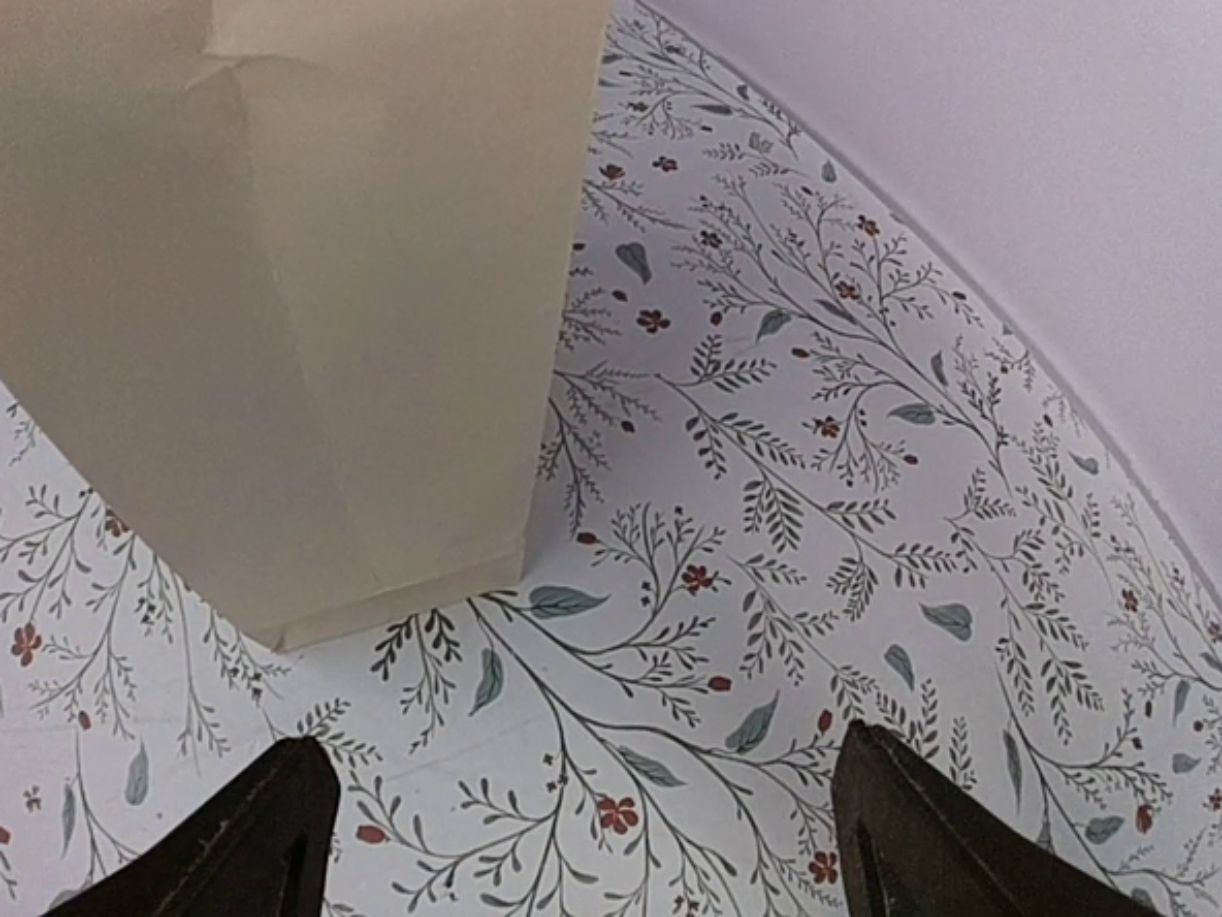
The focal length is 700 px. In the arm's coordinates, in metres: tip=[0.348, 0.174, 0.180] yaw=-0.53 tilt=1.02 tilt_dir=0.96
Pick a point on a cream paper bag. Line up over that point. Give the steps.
Cream paper bag: pixel (244, 178)
Spot straight below the gripper: (518, 803)
Gap right in the image ≈ -0.054 m
Gap up in the image ≈ 0.074 m
Image right, in the arm's axes = (cos(yaw), sin(yaw)) = (cos(-0.53), sin(-0.53)) = (0.863, -0.506)
Image up, in the arm's axes = (-sin(yaw), cos(yaw)) = (0.506, 0.863)
Move = gap right × image right + gap up × image up = -0.054 × (0.863, -0.506) + 0.074 × (0.506, 0.863) = (-0.009, 0.091) m
Target = tip + move = (0.348, 0.174) + (-0.009, 0.091) = (0.339, 0.265) m
Distance to move = √((-0.009)² + 0.091²) = 0.091 m
Lined up before moving (within 0.02 m)? 0.091 ≥ 0.02, so no
